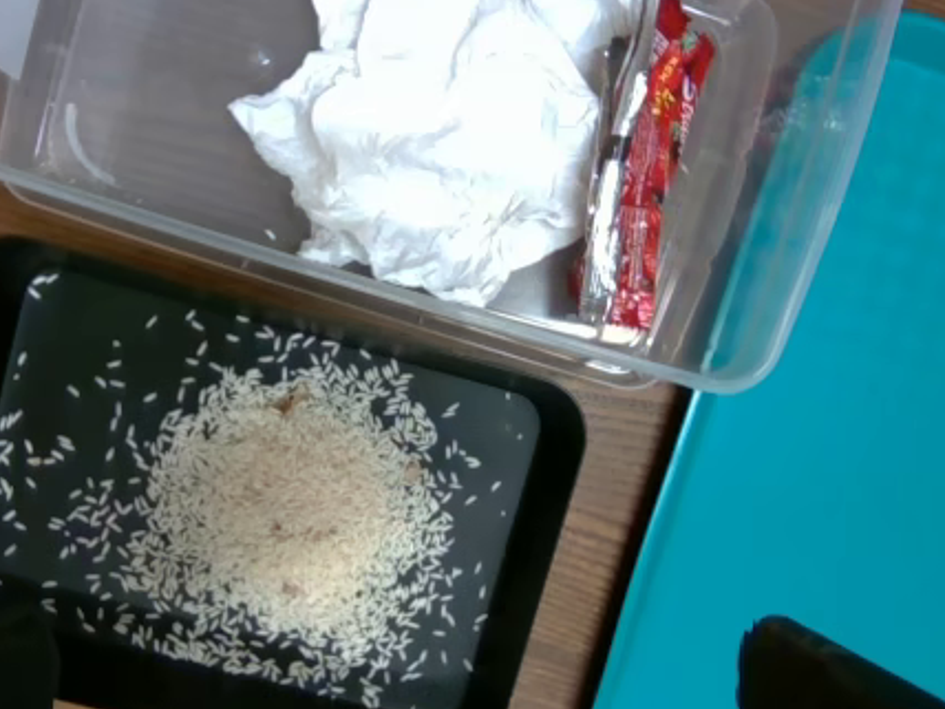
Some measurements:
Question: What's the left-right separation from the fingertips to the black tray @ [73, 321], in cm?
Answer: 15.1 cm to the left.

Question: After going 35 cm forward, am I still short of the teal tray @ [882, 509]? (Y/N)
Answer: N.

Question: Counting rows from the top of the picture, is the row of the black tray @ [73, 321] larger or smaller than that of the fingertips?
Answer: Smaller.

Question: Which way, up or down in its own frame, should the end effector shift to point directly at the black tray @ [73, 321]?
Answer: Down.

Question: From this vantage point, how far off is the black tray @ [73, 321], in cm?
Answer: About 32.9 cm.

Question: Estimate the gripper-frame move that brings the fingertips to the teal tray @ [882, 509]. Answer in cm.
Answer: 23.5 cm to the right, then 13.2 cm down, then 21.7 cm forward.

